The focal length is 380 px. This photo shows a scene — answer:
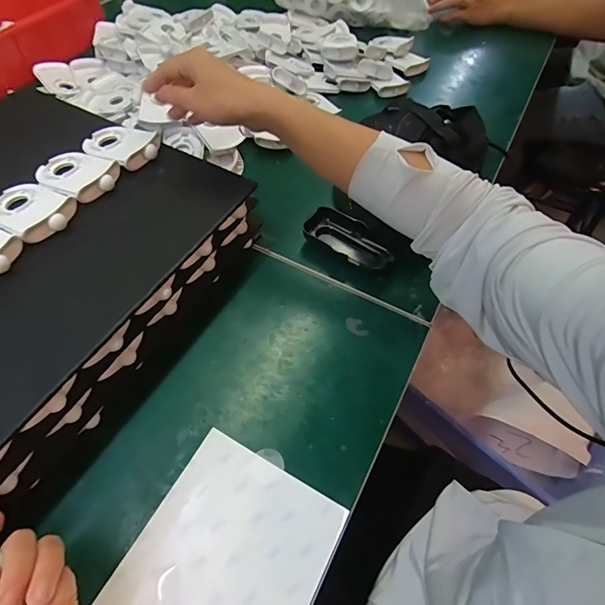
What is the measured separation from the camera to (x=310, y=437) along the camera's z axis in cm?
34.4

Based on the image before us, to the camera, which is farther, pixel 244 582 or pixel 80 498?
pixel 80 498

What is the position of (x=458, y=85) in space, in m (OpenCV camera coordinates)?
(0.321, -0.446, 0.791)

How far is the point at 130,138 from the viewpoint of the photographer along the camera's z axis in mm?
431

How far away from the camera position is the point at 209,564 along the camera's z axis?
11.45 inches

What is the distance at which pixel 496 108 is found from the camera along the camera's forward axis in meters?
0.767

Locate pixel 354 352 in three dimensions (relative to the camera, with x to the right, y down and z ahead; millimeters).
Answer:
(53, 51, 394)

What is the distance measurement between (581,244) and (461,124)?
40.5 centimetres

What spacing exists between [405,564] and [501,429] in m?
0.763

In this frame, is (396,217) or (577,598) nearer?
(577,598)

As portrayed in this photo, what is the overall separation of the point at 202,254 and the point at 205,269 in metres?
0.028

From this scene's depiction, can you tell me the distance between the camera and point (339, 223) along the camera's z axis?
0.470 m

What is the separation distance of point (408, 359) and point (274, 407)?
0.473ft

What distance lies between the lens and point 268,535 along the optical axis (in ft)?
1.000

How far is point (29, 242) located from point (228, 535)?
0.308 metres

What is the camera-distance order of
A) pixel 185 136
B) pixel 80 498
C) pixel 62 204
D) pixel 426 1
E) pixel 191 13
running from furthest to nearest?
pixel 426 1 > pixel 191 13 > pixel 185 136 > pixel 62 204 > pixel 80 498

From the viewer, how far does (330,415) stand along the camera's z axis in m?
0.356

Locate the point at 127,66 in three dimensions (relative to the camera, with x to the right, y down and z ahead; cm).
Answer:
(-30.0, -40.3, 65.8)

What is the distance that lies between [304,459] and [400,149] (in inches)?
10.92

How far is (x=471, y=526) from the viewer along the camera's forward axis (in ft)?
1.321

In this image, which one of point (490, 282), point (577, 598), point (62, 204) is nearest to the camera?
point (577, 598)

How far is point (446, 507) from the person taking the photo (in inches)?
17.01

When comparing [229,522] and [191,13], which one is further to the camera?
[191,13]
